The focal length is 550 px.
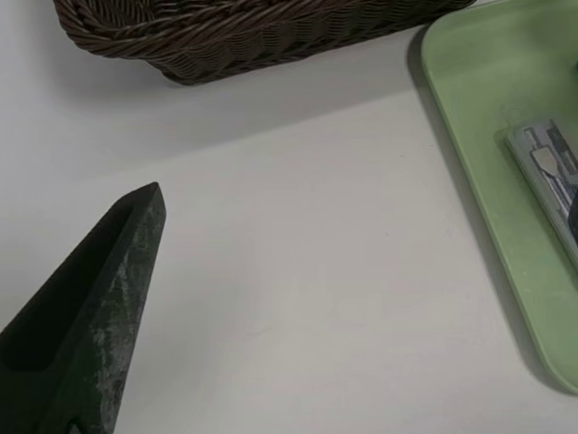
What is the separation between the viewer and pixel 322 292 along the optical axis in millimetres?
334

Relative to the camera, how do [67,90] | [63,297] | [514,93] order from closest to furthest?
[63,297] → [514,93] → [67,90]

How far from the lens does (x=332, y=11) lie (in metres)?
0.32

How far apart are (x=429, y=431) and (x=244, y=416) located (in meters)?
0.11

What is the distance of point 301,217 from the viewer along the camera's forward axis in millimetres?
352

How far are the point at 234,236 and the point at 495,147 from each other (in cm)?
18.0

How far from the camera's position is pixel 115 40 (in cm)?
28.8

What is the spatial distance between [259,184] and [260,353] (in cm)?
10.9

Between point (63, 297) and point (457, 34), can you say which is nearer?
point (63, 297)

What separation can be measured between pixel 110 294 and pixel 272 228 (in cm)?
26.3

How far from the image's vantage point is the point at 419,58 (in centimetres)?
38.3

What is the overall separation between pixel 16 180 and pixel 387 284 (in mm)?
259

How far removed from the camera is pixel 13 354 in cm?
7.7

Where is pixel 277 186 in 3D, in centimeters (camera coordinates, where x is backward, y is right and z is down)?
(-36.1, -0.7, -2.0)

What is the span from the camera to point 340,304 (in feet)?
1.08

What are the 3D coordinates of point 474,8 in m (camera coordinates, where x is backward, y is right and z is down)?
(-0.375, 0.130, -0.146)

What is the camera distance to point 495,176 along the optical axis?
1.135 feet

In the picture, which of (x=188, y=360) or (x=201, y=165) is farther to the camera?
(x=201, y=165)

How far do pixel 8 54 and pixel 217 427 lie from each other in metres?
0.31

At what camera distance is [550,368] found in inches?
11.63

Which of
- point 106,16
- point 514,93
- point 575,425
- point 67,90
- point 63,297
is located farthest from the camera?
point 67,90

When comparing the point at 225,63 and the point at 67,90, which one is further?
the point at 67,90

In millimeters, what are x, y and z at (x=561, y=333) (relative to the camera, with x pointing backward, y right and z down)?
(-310, 161, 69)
